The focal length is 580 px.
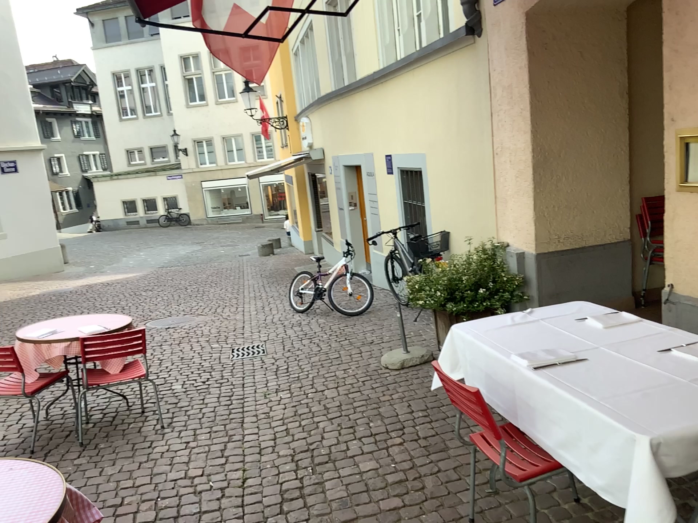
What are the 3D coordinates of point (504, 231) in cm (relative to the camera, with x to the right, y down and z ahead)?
(135, -25, 487)

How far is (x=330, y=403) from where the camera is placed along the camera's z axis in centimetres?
430

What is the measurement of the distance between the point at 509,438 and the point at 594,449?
0.45m

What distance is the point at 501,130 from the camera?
15.4 ft

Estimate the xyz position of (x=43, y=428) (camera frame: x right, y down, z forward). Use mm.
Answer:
(-2117, 1174, 4113)

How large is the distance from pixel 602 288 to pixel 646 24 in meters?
2.06

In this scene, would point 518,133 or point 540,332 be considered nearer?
point 540,332

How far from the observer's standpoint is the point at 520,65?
4391 millimetres

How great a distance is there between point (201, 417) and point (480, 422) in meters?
2.75

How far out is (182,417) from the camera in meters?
4.36

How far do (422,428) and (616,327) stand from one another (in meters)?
1.49

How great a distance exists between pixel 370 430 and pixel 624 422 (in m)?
2.23

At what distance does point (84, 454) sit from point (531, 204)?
3651 mm

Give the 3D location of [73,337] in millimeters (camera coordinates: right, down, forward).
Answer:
(-1962, 554, 4238)

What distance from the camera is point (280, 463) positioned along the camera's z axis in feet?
11.2

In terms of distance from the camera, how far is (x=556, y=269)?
15.2ft

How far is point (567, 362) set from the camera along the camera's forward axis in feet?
7.02

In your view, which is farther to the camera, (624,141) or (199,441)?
(624,141)

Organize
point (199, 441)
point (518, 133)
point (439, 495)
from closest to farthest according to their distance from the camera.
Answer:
1. point (439, 495)
2. point (199, 441)
3. point (518, 133)

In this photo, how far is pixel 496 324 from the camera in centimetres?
281

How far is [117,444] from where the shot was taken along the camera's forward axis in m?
3.92

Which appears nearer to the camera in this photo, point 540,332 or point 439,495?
point 540,332

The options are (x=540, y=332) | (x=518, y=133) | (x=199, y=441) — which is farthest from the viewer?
(x=518, y=133)
